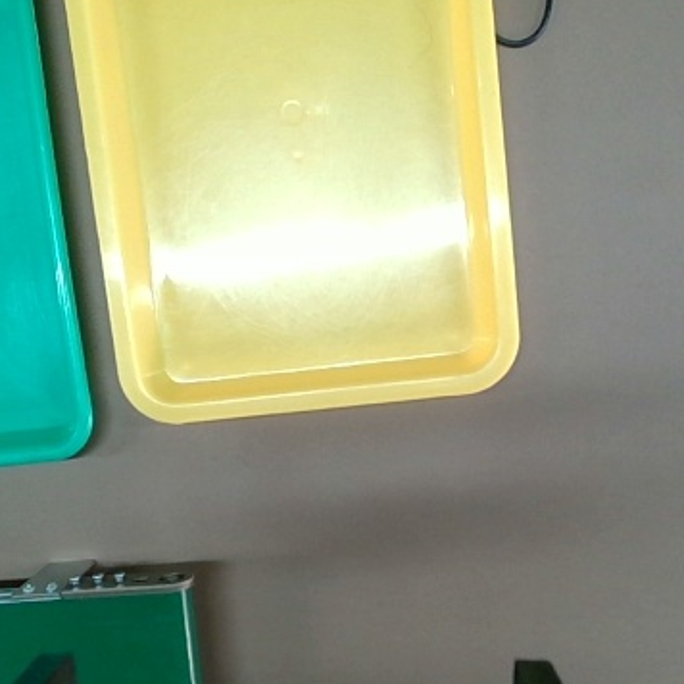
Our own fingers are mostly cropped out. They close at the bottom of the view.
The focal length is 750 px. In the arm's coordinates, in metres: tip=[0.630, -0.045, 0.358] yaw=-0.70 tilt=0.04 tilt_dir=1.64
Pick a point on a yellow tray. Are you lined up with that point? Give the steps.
Yellow tray: pixel (293, 97)
Going straight down, the gripper lands at: (343, 445)
Error right in the image ≈ -0.030 m
Error up in the image ≈ 0.235 m
Image right, in the arm's axes = (cos(yaw), sin(yaw)) = (cos(-0.70), sin(-0.70)) = (0.765, -0.644)
Image up, in the arm's axes = (-sin(yaw), cos(yaw)) = (0.644, 0.765)
Move = error right × image right + error up × image up = -0.030 × (0.765, -0.644) + 0.235 × (0.644, 0.765) = (0.128, 0.199) m
Target = tip + move = (0.630, -0.045) + (0.128, 0.199) = (0.758, 0.154) m
Distance to move = √(0.128² + 0.199²) = 0.237 m
Lined up (within 0.02 m)? 0.237 ≥ 0.02, so no
